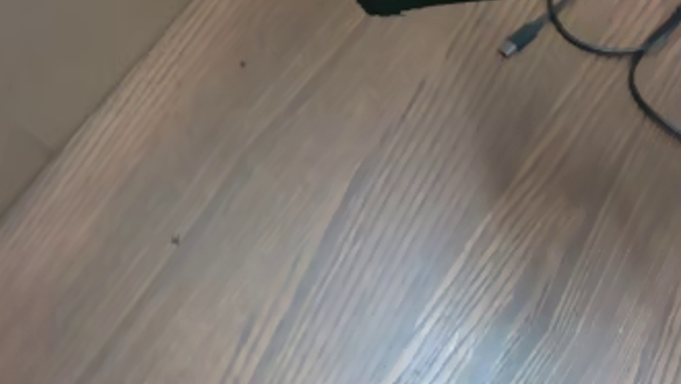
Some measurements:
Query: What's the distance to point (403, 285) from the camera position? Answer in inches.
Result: About 21.7 in.
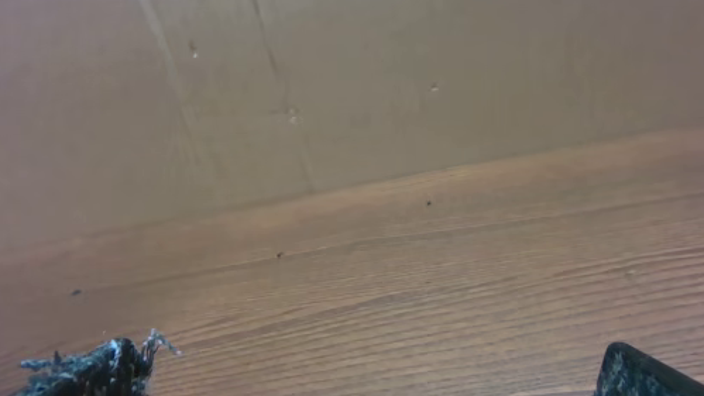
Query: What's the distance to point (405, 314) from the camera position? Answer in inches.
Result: About 15.1 in.
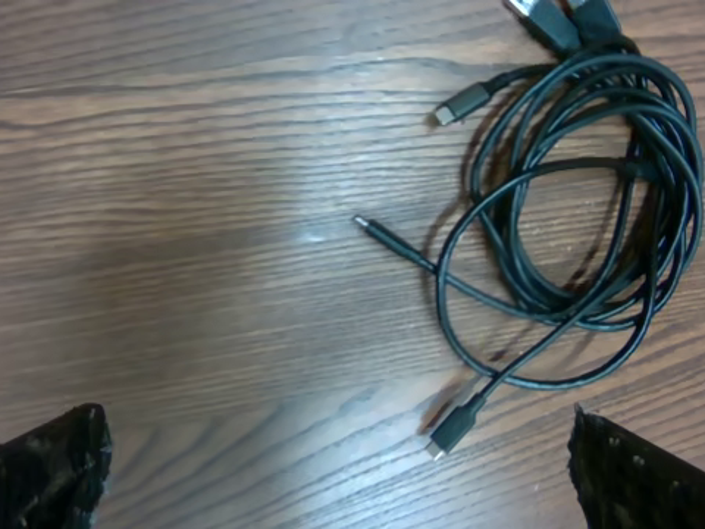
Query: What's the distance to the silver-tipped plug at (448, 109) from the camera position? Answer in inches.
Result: About 8.8 in.
